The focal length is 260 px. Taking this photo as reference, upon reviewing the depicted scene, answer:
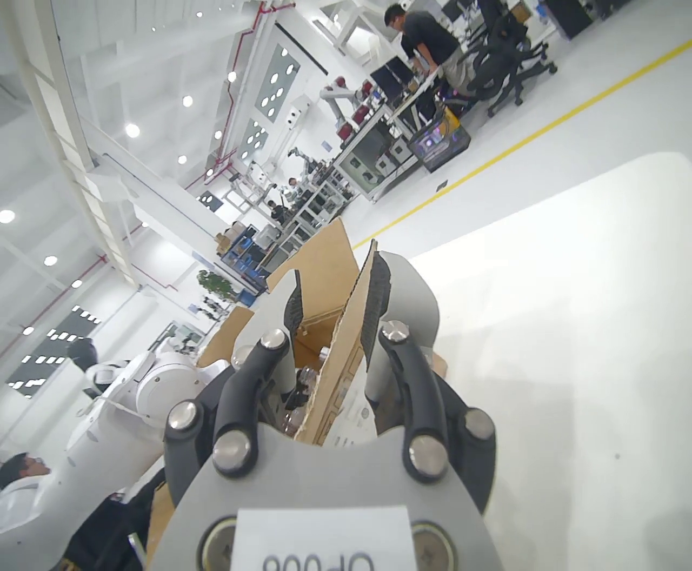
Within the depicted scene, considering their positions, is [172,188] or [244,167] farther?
[244,167]

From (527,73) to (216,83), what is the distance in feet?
18.04

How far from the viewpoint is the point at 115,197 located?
424.5 cm

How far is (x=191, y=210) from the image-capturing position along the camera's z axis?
4.82m

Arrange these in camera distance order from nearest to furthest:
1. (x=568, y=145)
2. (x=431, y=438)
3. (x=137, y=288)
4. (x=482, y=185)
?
(x=431, y=438), (x=568, y=145), (x=482, y=185), (x=137, y=288)

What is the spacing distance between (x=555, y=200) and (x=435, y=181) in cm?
245.9

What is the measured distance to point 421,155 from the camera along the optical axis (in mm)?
2775

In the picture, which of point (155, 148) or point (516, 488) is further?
point (155, 148)

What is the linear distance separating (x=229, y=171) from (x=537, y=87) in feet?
20.93

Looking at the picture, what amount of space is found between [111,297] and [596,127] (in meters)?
7.82

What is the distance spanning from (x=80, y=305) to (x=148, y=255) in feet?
5.51

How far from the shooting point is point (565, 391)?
0.24 metres

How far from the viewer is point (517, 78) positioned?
2160mm

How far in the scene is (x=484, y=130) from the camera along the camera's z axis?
2382 mm

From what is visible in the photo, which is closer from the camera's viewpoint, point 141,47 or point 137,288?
point 141,47

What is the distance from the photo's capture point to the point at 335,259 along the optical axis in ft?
1.19

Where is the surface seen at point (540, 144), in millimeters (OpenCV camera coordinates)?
(1303, -861, 1563)

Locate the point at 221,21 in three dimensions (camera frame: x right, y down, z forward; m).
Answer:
(-1.893, -4.228, 3.953)

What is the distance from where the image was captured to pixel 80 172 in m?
4.01

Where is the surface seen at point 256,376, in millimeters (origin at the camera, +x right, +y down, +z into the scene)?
(-22, 27, 71)

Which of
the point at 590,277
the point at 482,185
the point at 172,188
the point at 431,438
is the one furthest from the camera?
the point at 172,188

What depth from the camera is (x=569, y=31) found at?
2.02 meters

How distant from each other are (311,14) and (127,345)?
24.792 feet
